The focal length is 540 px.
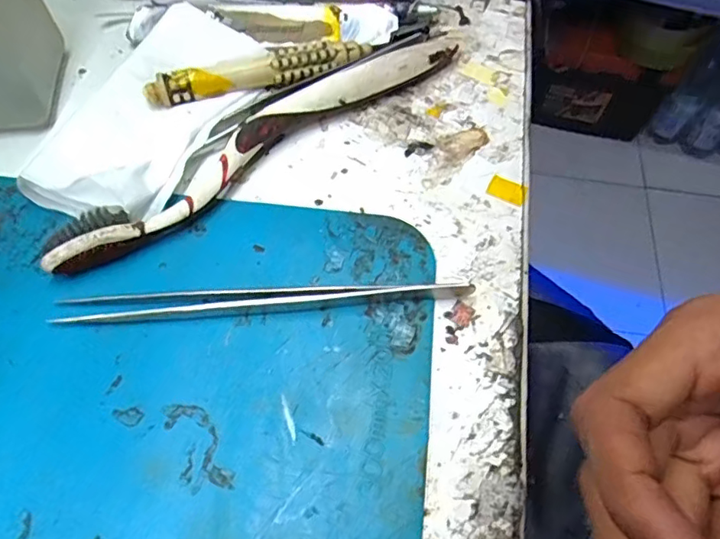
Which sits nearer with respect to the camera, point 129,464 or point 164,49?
point 129,464

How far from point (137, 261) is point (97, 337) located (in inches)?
1.14

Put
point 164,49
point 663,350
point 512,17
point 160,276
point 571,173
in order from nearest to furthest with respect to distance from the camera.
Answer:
point 663,350
point 160,276
point 164,49
point 512,17
point 571,173

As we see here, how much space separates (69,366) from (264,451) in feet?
0.216

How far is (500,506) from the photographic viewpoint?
148 mm

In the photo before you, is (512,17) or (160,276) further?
(512,17)

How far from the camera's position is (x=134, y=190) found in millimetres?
184

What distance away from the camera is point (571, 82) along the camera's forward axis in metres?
1.271

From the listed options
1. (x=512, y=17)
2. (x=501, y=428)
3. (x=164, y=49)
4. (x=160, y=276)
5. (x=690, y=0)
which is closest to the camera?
(x=501, y=428)

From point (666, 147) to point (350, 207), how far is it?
1405mm

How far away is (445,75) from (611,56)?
1.122 meters

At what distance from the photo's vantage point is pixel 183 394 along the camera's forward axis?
16.1cm

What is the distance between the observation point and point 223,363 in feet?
0.546

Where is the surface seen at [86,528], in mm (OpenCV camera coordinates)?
(-72, 68, 143)

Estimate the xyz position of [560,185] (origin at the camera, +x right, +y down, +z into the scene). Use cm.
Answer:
(48.6, -20.5, 132.0)

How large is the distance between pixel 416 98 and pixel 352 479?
0.153 meters

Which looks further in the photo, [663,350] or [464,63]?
[464,63]

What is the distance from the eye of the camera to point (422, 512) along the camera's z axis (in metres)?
0.146

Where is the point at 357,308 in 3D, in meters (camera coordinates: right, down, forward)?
(-0.001, 0.012, 0.176)

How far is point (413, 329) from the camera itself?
0.173m

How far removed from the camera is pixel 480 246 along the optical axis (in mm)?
189

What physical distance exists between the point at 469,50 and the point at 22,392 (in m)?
0.218

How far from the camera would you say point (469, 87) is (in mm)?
232
